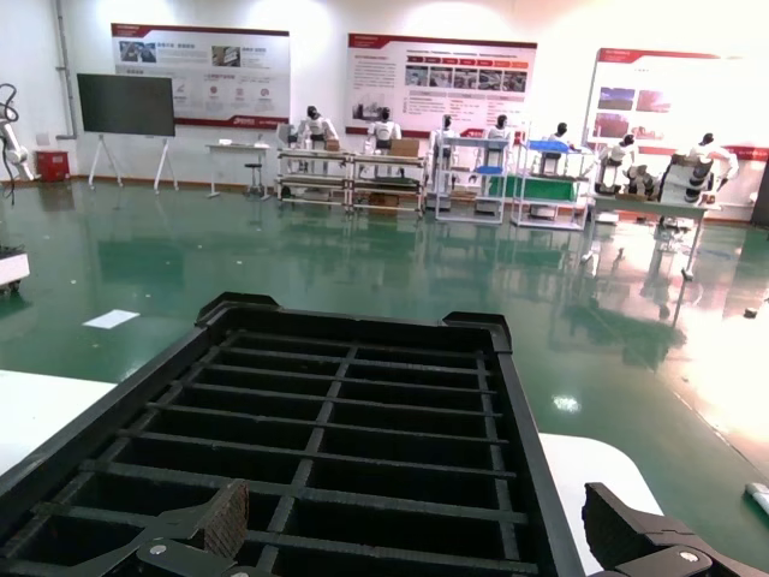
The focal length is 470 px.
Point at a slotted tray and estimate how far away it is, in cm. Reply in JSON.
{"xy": [349, 422], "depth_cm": 41.3}
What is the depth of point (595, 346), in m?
2.762
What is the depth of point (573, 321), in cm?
311.8
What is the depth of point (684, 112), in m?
5.888
